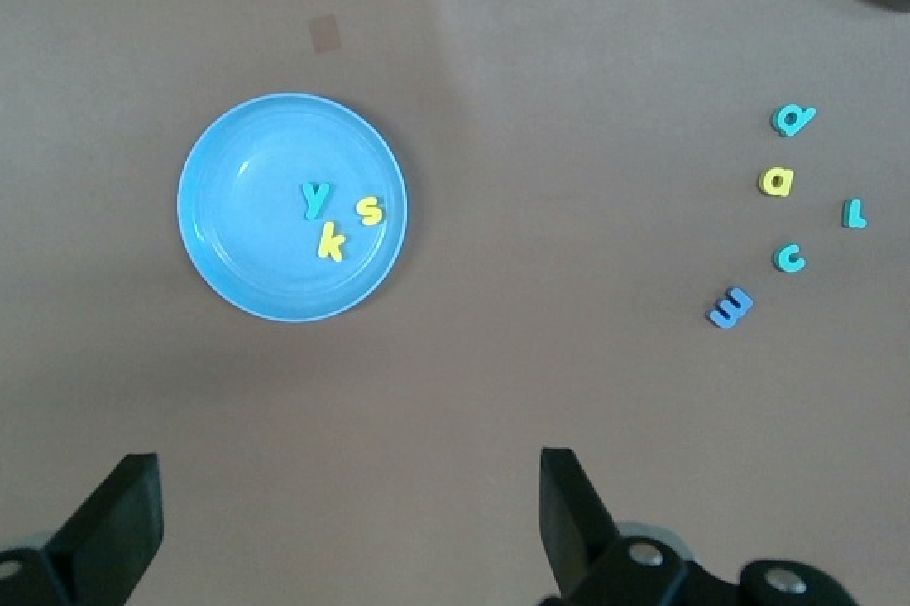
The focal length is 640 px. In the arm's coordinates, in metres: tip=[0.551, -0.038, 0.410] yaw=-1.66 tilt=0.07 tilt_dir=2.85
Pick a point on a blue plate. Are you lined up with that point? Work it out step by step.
Blue plate: pixel (242, 199)
Spot straight below the gripper: (388, 221)
Gap right in the image ≈ -0.128 m
Gap up in the image ≈ 0.021 m
Image right, in the arm's axes = (cos(yaw), sin(yaw)) = (cos(-1.66), sin(-1.66)) = (-0.089, -0.996)
Image up, in the arm's axes = (-sin(yaw), cos(yaw)) = (0.996, -0.089)
Move = gap right · image right + gap up · image up = -0.128 · (-0.089, -0.996) + 0.021 · (0.996, -0.089) = (0.032, 0.126) m
Goal = tip + move = (0.551, -0.038) + (0.032, 0.126) = (0.583, 0.088) m
Distance to move = √(0.032² + 0.126²) = 0.130 m
Lined up (within 0.02 m)? 0.130 ≥ 0.02, so no
